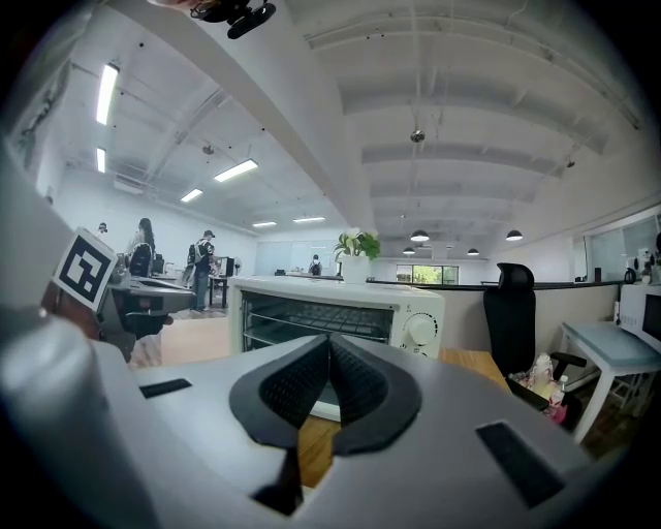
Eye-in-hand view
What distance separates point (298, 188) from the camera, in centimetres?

approximately 450 cm

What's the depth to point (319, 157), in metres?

approximately 1.43 m

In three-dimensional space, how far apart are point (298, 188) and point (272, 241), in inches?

approximately 102 in

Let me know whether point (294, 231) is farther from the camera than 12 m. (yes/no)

no

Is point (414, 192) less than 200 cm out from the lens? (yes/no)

no

